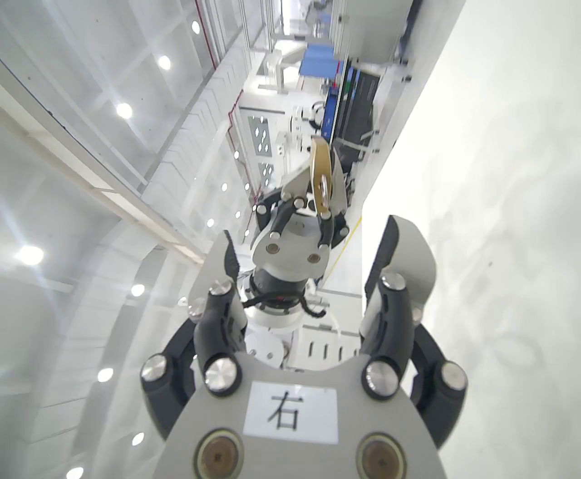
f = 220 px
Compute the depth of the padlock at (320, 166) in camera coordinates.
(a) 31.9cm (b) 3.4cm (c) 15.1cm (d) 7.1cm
c
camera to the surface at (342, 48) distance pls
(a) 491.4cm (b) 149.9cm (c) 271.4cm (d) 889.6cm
c
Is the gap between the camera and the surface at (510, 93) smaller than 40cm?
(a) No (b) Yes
b
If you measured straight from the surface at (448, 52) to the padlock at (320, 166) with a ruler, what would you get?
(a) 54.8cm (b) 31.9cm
b
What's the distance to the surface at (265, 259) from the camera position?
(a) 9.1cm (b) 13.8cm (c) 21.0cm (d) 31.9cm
c
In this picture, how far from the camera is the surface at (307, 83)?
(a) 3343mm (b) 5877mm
b
